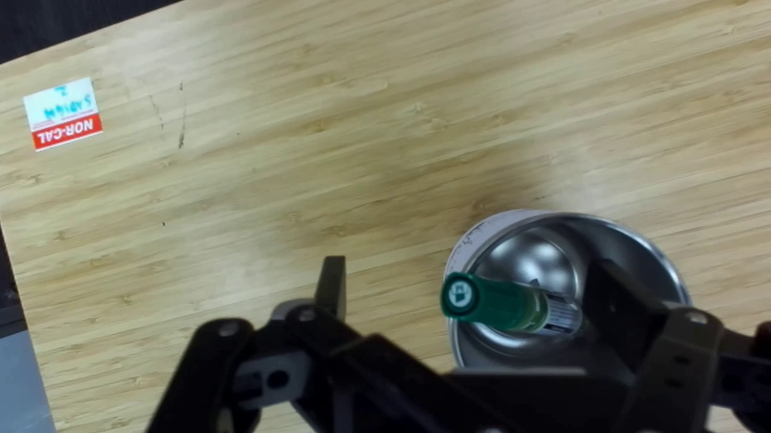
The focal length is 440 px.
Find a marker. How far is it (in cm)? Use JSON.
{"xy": [503, 304], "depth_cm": 14.9}
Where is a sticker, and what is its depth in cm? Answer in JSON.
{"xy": [62, 114], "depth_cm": 28.0}
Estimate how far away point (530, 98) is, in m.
0.245
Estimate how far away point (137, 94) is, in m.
0.273
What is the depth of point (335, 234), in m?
0.261
